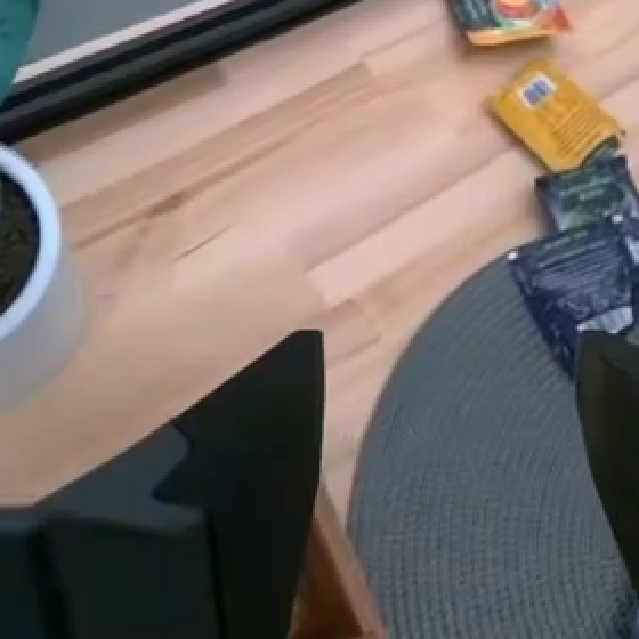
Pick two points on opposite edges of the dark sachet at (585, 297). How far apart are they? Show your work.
True size ~ 5.7 cm
Edge pixels: (533, 317), (634, 279)
Size in the image = sqrt((634 - 533)**2 + (317 - 279)**2) = 108 px
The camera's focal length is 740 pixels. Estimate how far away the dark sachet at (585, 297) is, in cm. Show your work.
Distance from the camera = focal length * true size / size in the image = 740 * 5.7 / 108 = 39.1 cm
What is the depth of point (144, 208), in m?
0.371
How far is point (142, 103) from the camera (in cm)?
39.5
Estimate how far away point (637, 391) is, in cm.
8.5
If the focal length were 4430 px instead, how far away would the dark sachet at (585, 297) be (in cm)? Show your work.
Distance from the camera = focal length * true size / size in the image = 4430 * 5.7 / 108 = 233.8 cm
